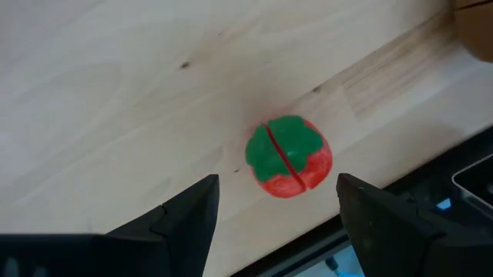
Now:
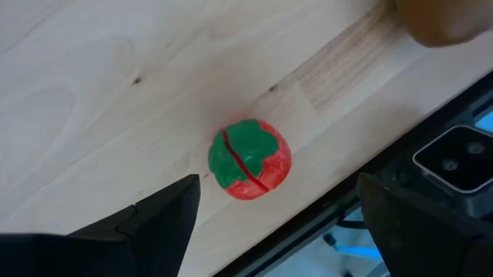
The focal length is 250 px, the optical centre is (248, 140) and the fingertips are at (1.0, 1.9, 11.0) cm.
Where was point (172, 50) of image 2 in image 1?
[223, 40]
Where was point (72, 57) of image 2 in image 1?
[128, 35]
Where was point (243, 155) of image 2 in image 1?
[285, 149]
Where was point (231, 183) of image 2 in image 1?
[270, 177]
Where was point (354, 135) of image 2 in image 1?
[392, 148]
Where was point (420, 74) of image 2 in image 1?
[467, 93]
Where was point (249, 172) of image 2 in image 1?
[292, 167]
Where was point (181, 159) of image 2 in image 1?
[214, 151]
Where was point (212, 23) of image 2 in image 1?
[265, 18]
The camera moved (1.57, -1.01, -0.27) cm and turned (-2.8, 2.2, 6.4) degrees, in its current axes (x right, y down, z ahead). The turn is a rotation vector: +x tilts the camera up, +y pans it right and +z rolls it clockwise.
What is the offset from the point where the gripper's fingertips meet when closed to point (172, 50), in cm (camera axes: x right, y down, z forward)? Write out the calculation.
In image 1: (223, 40)
Lens distortion: small
Corrected for the turn = (223, 40) rotated by (2.8, -2.2, -6.4) degrees = (201, 29)
Parallax in x = 201 - 172 = 29 px
Pixels from centre = 201 - 248 = -47 px
Depth = (focal length × move right - pixels from centre × move ahead) / parallax = (250 × 1.57 - (-47) × (-0.27)) / 29 = (392.5 - 12.69) / 29 = 379.81 / 29 = 13.1 cm
Right of the camera = (x - centre x) × depth / focal length = (172 - 248) × 13.1 / 250 = -4.0 cm
Down from the camera = (y - centre y) × depth / focal length = (50 - 140) × 13.1 / 250 = -4.7 cm
From the fingertips = (right, down, depth) - fingertips = (-4.0, -4.7, 13.1) - (1.0, 1.9, 11.0) = (-5.0, -6.6, 2.1) cm
Between the fingers? no
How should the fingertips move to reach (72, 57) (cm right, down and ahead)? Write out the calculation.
In image 1: (128, 35)
Lens distortion: small
Corrected for the turn = (128, 35) rotated by (2.8, -2.2, -6.4) degrees = (101, 33)
Parallax in x = 101 - 72 = 29 px
Pixels from centre = 101 - 248 = -147 px
Depth = (focal length × move right - pixels from centre × move ahead) / parallax = (250 × 1.57 - (-147) × (-0.27)) / 29 = (392.5 - 39.69) / 29 = 352.81 / 29 = 12.2 cm
Right of the camera = (x - centre x) × depth / focal length = (72 - 248) × 12.2 / 250 = -8.6 cm
Down from the camera = (y - centre y) × depth / focal length = (57 - 140) × 12.2 / 250 = -4.1 cm
From the fingertips = (right, down, depth) - fingertips = (-8.6, -4.1, 12.2) - (1.0, 1.9, 11.0) = (-9.6, -6.0, 1.2) cm
Between the fingers? no
